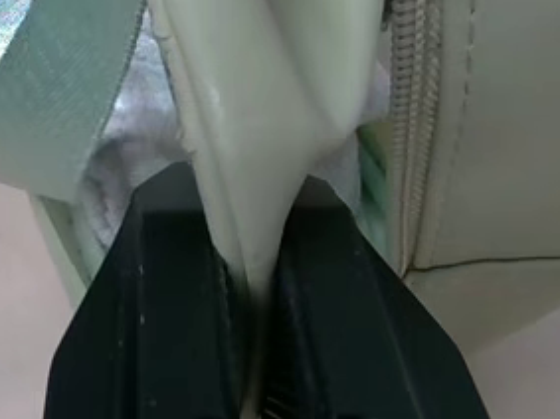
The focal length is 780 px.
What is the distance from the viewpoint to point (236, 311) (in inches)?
2.84

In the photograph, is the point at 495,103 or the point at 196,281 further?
the point at 495,103

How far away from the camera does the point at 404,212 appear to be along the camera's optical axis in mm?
96

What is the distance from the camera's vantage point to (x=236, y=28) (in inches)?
2.78

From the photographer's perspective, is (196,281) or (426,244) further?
(426,244)

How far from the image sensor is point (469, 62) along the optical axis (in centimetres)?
8.4

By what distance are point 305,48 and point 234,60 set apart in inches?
0.48

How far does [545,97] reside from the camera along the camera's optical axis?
9.2 centimetres

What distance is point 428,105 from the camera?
0.280 feet

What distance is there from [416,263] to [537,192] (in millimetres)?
17

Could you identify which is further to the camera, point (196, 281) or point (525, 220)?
point (525, 220)

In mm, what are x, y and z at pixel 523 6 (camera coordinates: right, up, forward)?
(25, 21, 84)

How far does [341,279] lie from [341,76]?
0.021 meters

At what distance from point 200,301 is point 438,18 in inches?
1.49

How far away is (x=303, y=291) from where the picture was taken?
67 mm

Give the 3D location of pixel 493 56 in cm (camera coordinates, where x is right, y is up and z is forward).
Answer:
(2.2, 1.6, 8.5)

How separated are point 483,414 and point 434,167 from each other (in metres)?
0.033

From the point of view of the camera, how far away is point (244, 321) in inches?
2.87

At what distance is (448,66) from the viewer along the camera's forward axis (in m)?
0.083

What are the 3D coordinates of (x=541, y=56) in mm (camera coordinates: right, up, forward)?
(28, 17, 89)
